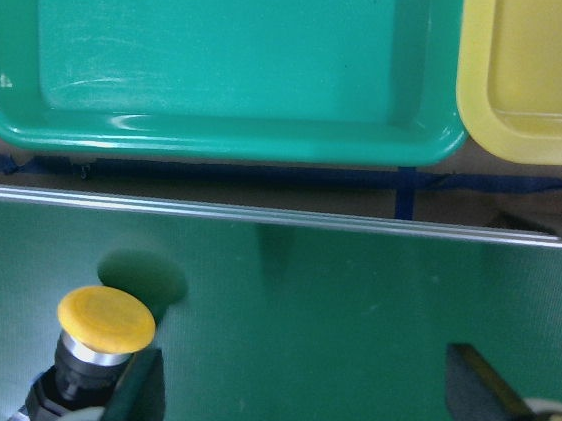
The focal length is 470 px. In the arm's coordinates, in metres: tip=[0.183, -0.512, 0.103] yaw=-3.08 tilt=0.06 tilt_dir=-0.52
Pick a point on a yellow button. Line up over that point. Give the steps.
Yellow button: pixel (101, 316)
Spot straight below the gripper: (299, 317)
Error right in the image: about -0.082 m
Error up in the image: about 0.004 m
Image right, in the arm's axes = (cos(yaw), sin(yaw)) = (cos(-3.08), sin(-3.08)) = (-0.998, -0.062)
Image up, in the arm's axes = (-sin(yaw), cos(yaw)) = (0.062, -0.998)
Move = error right * image right + error up * image up = -0.082 * (-0.998, -0.062) + 0.004 * (0.062, -0.998) = (0.082, 0.001) m
Goal = tip + move = (0.183, -0.512) + (0.082, 0.001) = (0.265, -0.511) m
Distance to move = sqrt(0.082^2 + 0.001^2) = 0.082 m
Lined up before moving (within 0.02 m)? 0.082 >= 0.02, so no
